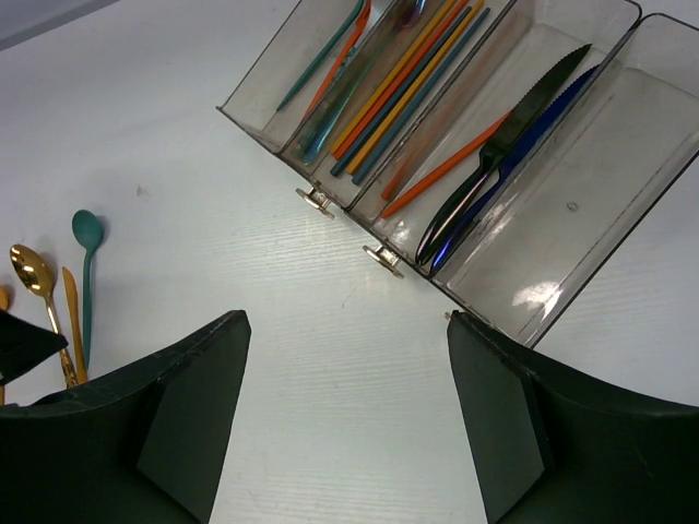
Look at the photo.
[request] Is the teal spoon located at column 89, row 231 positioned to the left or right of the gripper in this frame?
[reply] Left
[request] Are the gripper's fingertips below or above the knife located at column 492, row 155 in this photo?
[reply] Below
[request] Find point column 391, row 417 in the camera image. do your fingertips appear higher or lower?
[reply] Higher
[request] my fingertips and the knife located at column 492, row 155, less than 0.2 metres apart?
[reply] Nope
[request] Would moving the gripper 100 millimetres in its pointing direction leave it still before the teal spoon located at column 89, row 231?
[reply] Yep
